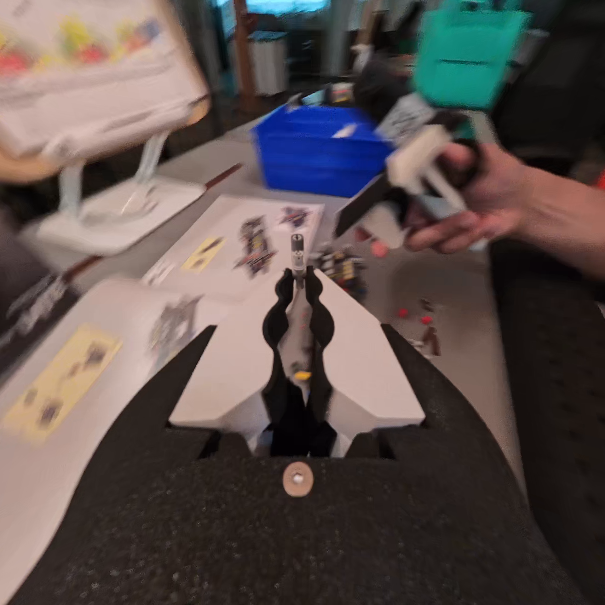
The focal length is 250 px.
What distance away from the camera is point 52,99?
0.854ft

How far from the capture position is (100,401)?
0.212 metres

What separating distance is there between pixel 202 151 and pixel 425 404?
772mm

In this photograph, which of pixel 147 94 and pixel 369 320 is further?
pixel 147 94

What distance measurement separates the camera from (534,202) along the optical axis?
0.257 meters

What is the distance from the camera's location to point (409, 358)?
0.270 feet

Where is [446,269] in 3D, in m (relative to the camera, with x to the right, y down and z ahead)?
(0.197, -0.045, 0.347)

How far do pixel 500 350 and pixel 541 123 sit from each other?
3.782 feet

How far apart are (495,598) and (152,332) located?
272mm

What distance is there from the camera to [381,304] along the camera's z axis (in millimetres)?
301

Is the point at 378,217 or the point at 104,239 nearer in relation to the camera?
the point at 378,217

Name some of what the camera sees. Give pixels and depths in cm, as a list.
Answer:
- small grey pin (297, 250): 13.5 cm

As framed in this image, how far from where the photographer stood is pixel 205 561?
0.040 metres

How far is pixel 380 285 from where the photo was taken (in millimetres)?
323

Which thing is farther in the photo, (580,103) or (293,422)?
(580,103)

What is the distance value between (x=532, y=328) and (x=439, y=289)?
98mm

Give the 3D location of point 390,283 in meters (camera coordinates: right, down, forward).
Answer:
(0.114, -0.024, 0.326)

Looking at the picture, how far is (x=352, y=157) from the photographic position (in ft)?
1.389
